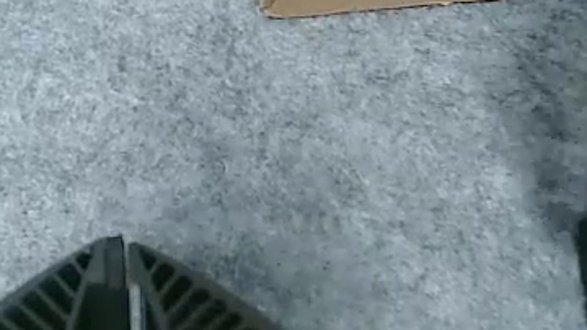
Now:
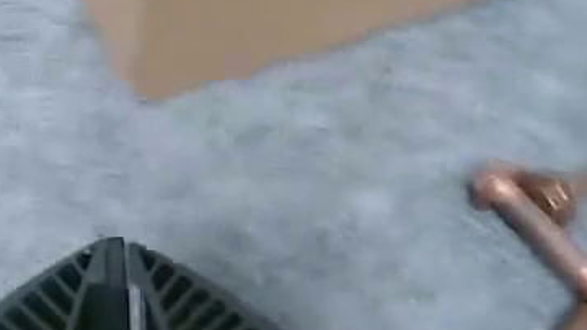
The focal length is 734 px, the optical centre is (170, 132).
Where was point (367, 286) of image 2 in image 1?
[485, 274]
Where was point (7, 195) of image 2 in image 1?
[107, 87]
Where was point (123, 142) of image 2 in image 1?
[240, 57]
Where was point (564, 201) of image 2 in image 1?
out of view
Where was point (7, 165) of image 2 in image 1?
[111, 54]
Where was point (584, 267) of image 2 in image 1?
out of view
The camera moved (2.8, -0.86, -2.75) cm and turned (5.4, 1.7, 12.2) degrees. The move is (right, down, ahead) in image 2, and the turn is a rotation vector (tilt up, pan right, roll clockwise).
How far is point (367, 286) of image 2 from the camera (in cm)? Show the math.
In image 1: (485, 274)
Lens distortion: small
Corrected for the turn = (485, 274) rotated by (-5.4, -1.7, -12.2) degrees = (495, 276)
Disparity in x = 495 - 367 = 128 px
Pixels from centre = 495 - 170 = 325 px
Depth = (focal length · move right - pixels from centre · move ahead) / disparity = (734 · 2.8 - 325 · (-2.75)) / 128 = (2055.2 - (-893.75)) / 128 = 2948.95 / 128 = 23.0 cm
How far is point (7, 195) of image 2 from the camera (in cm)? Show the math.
In image 1: (107, 87)
Lens distortion: small
Corrected for the turn = (107, 87) rotated by (-5.4, -1.7, -12.2) degrees = (84, 172)
Disparity in x = 84 - 7 = 77 px
Pixels from centre = 84 - 170 = -86 px
Depth = (focal length · move right - pixels from centre · move ahead) / disparity = (734 · 2.8 - (-86) · (-2.75)) / 77 = (2055.2 - 236.5) / 77 = 1818.7 / 77 = 23.6 cm
